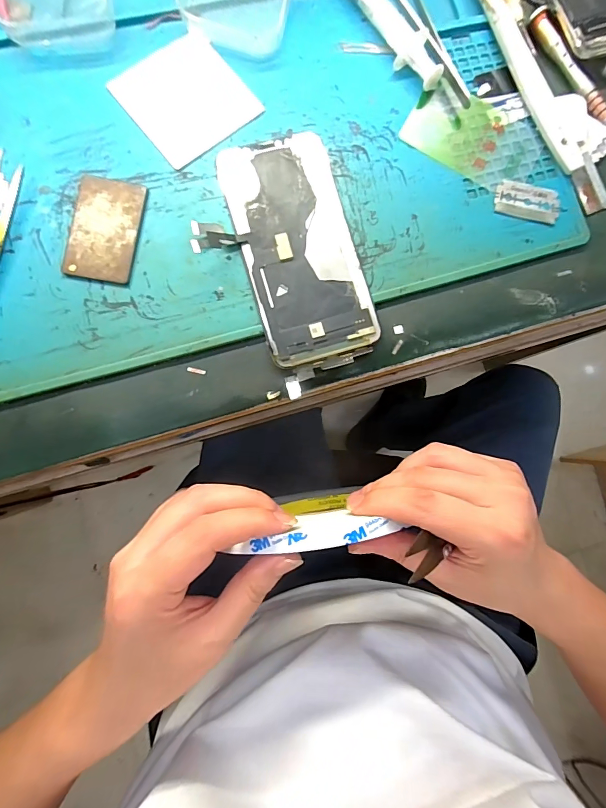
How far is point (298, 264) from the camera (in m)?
0.222
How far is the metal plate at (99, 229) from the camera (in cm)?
21.9
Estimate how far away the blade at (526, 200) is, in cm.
24.0
